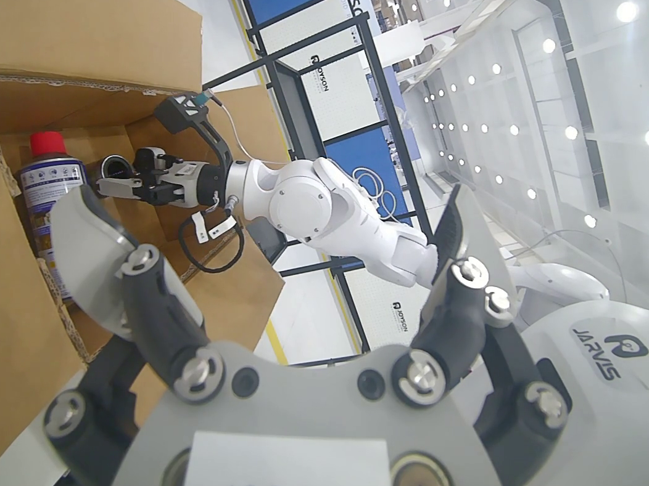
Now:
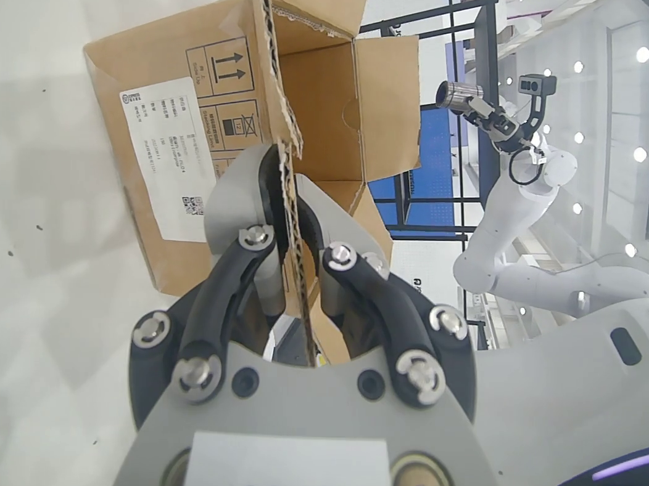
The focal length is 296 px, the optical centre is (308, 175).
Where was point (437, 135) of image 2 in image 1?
[378, 155]
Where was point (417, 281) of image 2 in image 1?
[396, 304]
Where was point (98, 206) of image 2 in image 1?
out of view
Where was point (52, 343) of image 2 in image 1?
out of view
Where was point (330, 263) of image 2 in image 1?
moved
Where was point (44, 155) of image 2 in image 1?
out of view
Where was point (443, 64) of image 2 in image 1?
[371, 89]
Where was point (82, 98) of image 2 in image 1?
out of view
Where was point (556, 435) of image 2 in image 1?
out of view
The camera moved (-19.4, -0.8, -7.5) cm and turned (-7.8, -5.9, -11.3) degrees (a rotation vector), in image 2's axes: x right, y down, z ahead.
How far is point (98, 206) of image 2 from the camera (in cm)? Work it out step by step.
In image 1: out of view, so can't triangulate
Estimated depth ≈ 23.8 cm
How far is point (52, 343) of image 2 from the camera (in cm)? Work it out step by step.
In image 1: out of view, so can't triangulate
Estimated depth ≈ 20.2 cm
